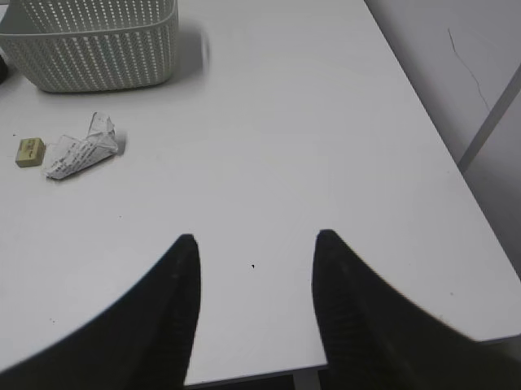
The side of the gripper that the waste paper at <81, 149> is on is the left.
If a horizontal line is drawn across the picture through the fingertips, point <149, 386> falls below it.
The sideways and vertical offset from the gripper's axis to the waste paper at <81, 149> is 177 mm left and 70 mm down.
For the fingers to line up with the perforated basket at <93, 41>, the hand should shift 170 mm left.
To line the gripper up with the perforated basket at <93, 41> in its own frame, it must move 30 mm up.
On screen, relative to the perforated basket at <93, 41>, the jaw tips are lower.
